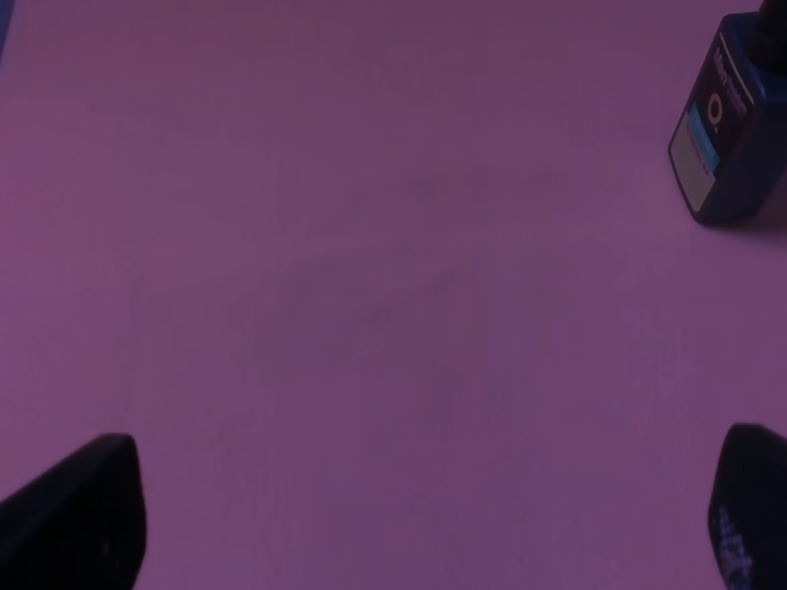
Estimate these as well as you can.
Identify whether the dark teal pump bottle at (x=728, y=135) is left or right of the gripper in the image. Right
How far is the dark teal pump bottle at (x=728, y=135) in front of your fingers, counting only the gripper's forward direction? 10.9 in
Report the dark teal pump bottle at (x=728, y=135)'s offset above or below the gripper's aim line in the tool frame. Up by 0.6 in
